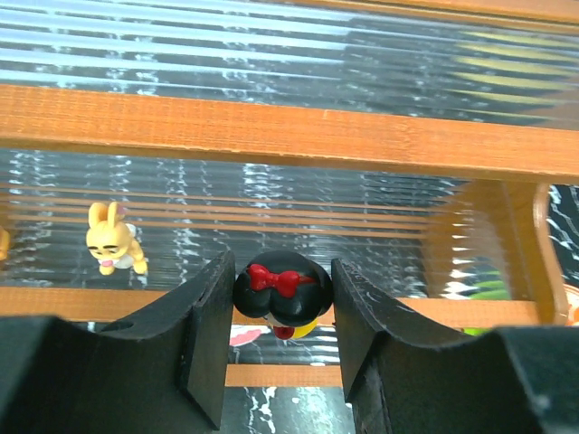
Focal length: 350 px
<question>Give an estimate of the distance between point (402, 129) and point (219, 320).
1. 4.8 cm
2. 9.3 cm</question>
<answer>2.</answer>
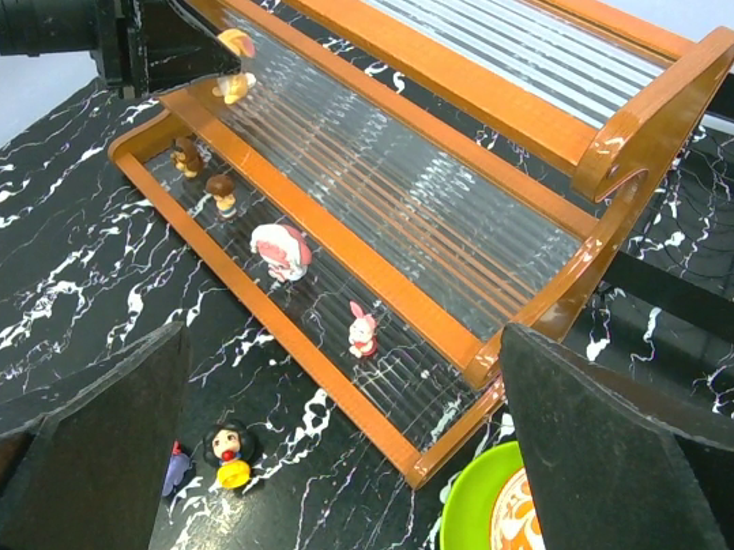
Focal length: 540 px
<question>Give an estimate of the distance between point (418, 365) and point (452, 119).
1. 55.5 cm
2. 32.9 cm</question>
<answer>2.</answer>
